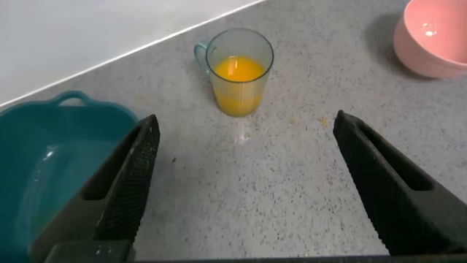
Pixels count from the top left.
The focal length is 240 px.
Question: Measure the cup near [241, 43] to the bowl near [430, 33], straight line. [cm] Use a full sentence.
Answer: The Euclidean distance from the cup near [241, 43] to the bowl near [430, 33] measures 34.4 centimetres.

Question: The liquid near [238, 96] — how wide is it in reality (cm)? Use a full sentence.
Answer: The real-world width of the liquid near [238, 96] is close to 6.2 centimetres.

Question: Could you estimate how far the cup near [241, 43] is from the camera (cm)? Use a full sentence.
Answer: Looking through the camera, the cup near [241, 43] is about 31.5 centimetres away.

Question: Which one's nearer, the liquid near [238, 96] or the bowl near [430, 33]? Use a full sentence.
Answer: Between the liquid near [238, 96] and the bowl near [430, 33], the one that comes first in depth is the liquid.

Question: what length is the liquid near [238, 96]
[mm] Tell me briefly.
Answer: At its longest, the liquid near [238, 96] measures roughly 87 millimetres.

